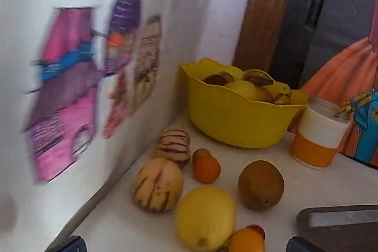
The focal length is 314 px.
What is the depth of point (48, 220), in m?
0.200
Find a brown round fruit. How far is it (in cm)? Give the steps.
Location: (260, 185)
Edges: (239, 196), (281, 175)
Span in pixels = √((281 - 239)² + (196 - 175)²) = 47 px
Actual span ≈ 5.5 cm
Depth = focal length · actual span / span in pixels = 314 · 5.5 / 47 = 36.7 cm
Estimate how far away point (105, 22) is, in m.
0.195
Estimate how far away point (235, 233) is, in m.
0.269
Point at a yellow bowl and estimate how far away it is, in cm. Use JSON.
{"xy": [240, 116], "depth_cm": 43.2}
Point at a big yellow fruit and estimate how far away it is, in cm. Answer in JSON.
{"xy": [204, 219], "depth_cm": 25.9}
